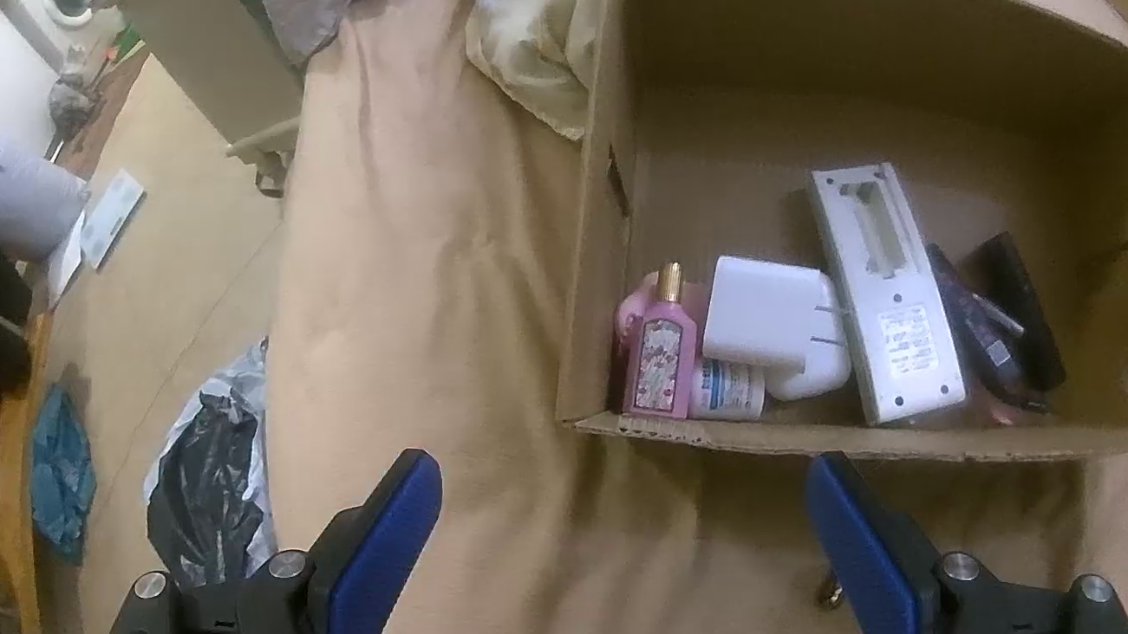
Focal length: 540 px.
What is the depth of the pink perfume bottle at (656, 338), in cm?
21.4
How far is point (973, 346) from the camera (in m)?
0.211
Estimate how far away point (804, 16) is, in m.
0.203
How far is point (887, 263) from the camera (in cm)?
22.1
